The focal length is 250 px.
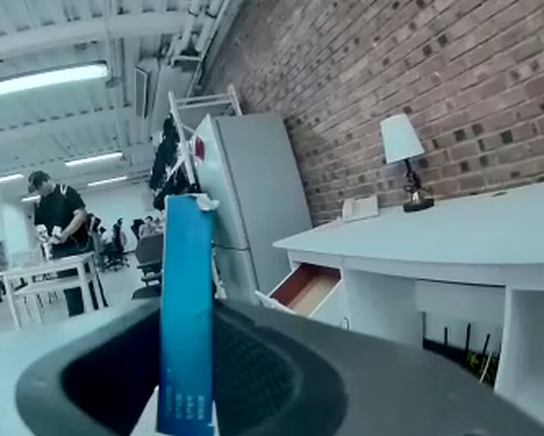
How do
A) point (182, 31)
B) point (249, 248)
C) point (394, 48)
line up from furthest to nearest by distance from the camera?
point (182, 31) > point (249, 248) > point (394, 48)

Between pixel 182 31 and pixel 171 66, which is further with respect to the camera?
pixel 171 66

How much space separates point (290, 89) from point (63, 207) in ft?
7.274

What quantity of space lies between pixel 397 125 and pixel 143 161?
13.961 feet

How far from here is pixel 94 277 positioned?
198.3 centimetres

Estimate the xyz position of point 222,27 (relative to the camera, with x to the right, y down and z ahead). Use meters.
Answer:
(-0.352, -1.789, 1.897)

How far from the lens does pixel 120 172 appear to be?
150.05 inches

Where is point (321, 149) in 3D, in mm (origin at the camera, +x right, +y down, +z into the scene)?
(317, -406, 1537)

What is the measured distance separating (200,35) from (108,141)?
2.934 meters

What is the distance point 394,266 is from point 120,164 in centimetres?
449.2

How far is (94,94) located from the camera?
7.941ft

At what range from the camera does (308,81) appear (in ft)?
4.654

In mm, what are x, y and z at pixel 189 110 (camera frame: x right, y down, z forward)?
(-653, -899, 1849)

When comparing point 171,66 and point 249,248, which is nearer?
point 249,248

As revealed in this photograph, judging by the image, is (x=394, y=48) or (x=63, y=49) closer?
(x=394, y=48)

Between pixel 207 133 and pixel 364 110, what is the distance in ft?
2.927

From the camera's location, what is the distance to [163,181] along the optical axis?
320.1 centimetres

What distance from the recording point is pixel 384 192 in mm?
1272

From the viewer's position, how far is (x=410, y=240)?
0.709 metres

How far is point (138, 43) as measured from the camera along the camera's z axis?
1923 millimetres

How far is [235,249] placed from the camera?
1.509m

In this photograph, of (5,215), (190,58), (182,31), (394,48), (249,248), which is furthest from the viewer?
(5,215)

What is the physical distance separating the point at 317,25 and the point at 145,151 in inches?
152.00
